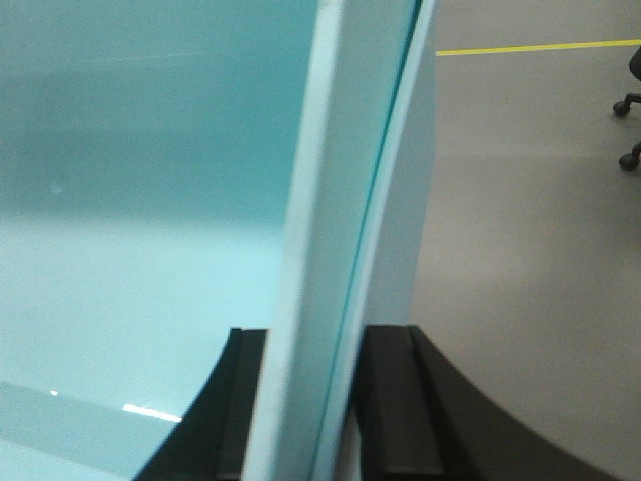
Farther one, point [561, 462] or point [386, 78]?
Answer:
Point [386, 78].
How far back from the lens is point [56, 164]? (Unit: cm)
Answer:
Around 29.0 cm.
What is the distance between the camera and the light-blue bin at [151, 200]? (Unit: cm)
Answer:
Around 22.6 cm.
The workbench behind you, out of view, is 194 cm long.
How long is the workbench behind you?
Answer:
The workbench behind me is 194 cm long.
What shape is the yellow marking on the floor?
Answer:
It is a long, thin, straight strip.
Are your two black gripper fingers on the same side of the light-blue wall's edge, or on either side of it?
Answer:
They are on either side of the edge, with the wall between them.
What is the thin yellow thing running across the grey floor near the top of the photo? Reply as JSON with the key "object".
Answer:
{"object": "line on the floor"}
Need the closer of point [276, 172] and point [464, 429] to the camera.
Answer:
Point [464, 429].
